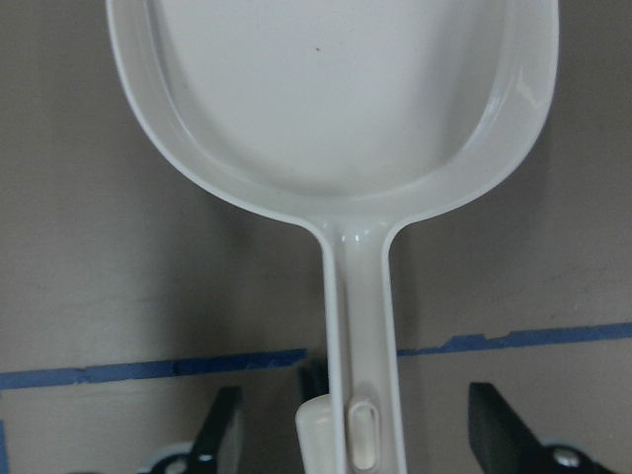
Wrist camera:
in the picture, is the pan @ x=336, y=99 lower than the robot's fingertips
No.
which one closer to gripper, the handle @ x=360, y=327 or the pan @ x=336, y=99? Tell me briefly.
the handle
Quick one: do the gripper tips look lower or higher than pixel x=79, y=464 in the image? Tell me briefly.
The gripper tips are higher in the image.
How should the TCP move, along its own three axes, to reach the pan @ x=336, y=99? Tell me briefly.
Shift 0.003 m left, 0.126 m up and 0.122 m forward.
